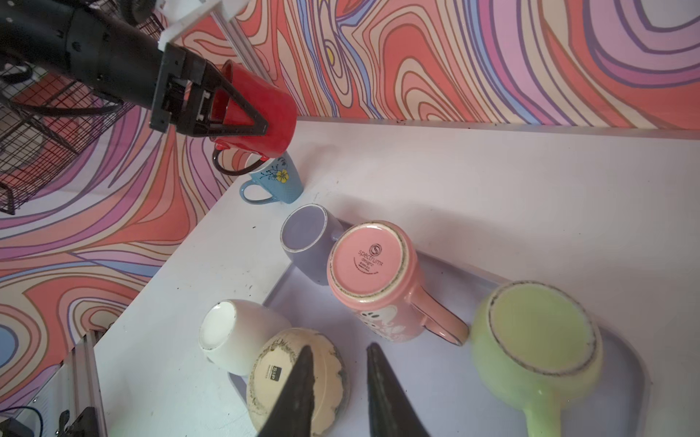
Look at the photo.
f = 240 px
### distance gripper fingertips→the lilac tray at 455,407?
8.4 inches

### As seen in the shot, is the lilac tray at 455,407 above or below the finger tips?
below

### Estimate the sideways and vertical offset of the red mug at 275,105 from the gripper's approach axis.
2.7 inches left, 2.7 inches up

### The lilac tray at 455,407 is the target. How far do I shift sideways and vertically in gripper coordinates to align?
4.6 inches right, 6.6 inches down

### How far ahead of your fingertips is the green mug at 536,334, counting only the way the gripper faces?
1.8 inches

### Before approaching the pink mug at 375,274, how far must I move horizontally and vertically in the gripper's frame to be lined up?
1.5 inches right, 2.1 inches down

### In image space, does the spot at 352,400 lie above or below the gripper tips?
below

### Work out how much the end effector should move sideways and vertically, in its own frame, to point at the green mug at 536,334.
5.2 inches right, 1.8 inches down

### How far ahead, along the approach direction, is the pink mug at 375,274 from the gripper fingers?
4.4 inches

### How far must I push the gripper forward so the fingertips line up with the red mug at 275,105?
10.2 inches

